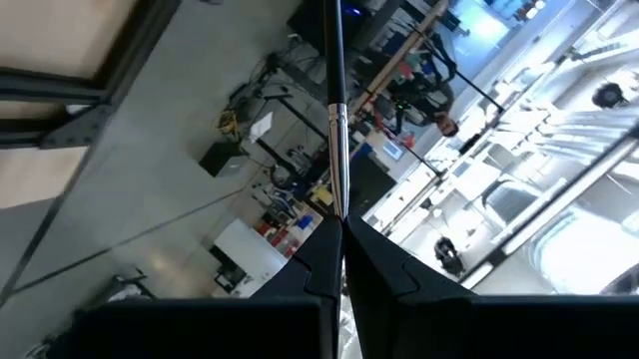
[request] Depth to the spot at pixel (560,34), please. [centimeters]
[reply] about 411.8 cm
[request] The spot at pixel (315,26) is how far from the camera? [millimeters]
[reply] about 2450 mm
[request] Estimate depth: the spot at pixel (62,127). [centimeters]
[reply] about 32.8 cm
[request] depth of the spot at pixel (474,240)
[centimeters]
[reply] about 371.9 cm
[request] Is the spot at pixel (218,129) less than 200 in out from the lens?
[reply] yep
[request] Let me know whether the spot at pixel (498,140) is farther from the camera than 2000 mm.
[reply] yep
